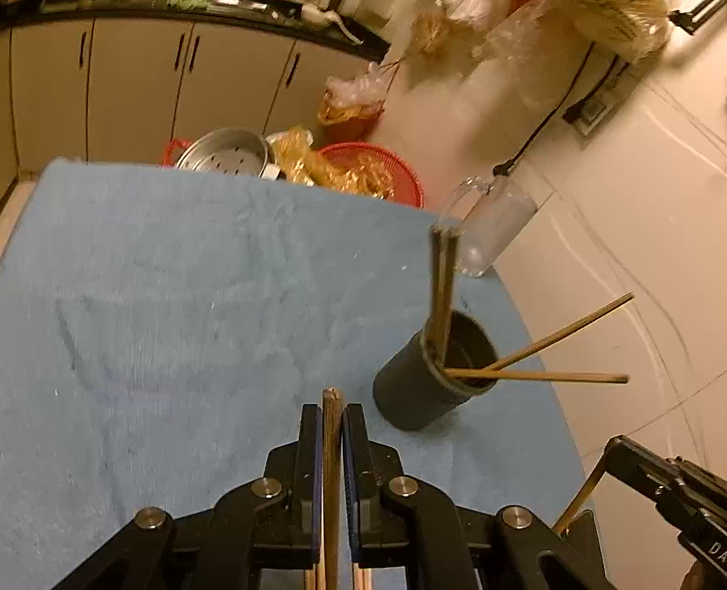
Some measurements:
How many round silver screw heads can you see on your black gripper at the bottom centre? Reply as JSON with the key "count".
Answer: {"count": 4}
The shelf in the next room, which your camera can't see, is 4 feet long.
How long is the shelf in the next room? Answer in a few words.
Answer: 4 feet
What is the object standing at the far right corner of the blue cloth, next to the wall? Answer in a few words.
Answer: A clear jug with a handle
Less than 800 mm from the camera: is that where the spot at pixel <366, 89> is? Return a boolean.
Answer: False
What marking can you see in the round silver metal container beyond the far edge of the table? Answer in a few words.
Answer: Small dark holes
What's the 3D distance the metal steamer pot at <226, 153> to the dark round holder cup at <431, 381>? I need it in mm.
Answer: 743
